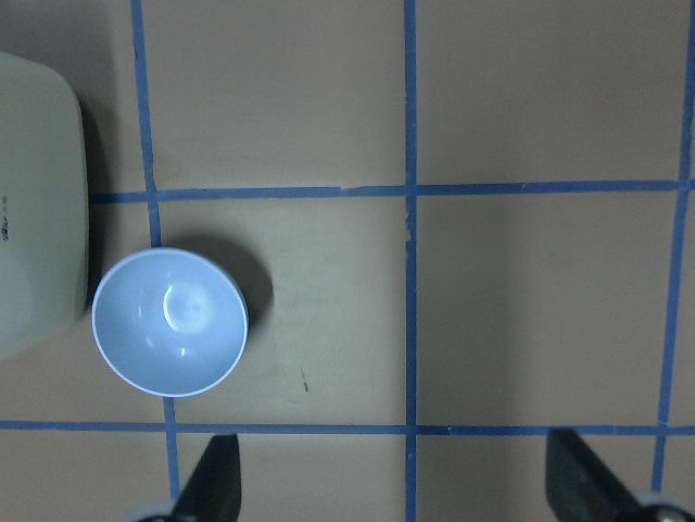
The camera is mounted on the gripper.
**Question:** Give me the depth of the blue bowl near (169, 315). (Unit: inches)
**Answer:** 19.4

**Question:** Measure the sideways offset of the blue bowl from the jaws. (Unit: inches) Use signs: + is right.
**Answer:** -7.5

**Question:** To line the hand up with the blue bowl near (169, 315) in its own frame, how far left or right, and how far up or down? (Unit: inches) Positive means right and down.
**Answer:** (-7.5, 1.3)

